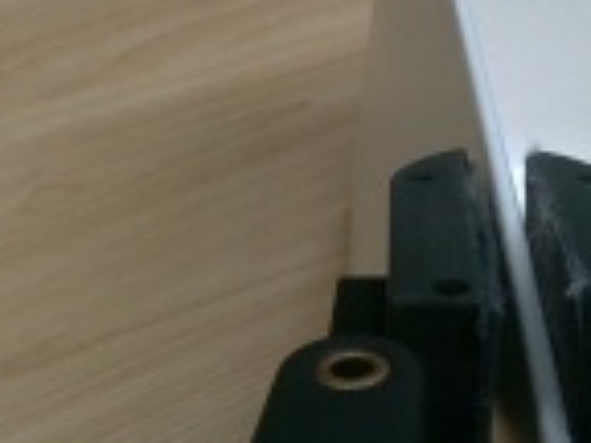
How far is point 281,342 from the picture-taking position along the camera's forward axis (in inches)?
10.33

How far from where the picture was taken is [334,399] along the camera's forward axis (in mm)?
70

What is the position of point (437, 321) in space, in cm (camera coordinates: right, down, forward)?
(1.3, 0.9, 7.9)

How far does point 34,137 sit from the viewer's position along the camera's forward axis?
1.050 feet

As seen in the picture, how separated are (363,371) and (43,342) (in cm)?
19.9

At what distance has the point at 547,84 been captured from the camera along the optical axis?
0.292 meters

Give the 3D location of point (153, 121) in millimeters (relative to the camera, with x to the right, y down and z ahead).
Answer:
(-50, -37, 332)

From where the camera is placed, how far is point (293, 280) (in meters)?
0.280

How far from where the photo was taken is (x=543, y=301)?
8.7cm

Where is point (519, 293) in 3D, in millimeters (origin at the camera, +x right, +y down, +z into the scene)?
(22, 7, 87)

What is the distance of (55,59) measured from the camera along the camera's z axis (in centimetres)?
35.4

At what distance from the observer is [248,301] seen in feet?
0.895

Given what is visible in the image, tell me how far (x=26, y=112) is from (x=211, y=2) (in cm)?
10.4

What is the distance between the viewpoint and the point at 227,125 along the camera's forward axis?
0.333 metres

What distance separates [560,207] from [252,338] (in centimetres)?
18.0

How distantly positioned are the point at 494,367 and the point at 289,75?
28.2cm
